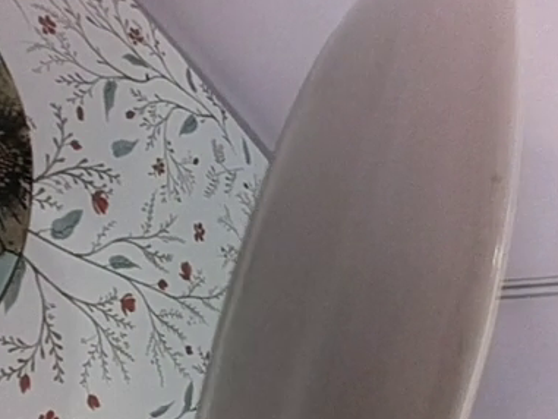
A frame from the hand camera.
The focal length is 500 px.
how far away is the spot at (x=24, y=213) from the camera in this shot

22.9 centimetres.

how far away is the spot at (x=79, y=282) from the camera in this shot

29.7 centimetres.

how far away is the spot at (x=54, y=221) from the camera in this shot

28.5 centimetres.

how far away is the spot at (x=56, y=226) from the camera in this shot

28.6 centimetres.

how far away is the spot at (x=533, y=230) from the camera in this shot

70.5 centimetres.

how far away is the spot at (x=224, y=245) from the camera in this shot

46.1 centimetres.

